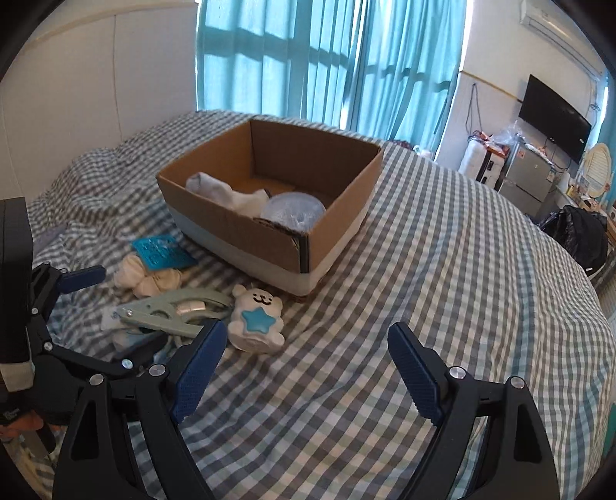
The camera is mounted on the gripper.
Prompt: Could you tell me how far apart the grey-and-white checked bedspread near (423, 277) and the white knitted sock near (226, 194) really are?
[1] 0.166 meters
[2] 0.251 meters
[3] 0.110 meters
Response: [2] 0.251 meters

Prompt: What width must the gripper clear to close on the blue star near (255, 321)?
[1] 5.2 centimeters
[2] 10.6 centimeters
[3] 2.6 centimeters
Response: [3] 2.6 centimeters

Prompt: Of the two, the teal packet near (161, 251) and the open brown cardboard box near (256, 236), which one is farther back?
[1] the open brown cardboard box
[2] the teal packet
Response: [2] the teal packet

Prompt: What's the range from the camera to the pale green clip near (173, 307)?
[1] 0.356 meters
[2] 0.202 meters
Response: [2] 0.202 meters

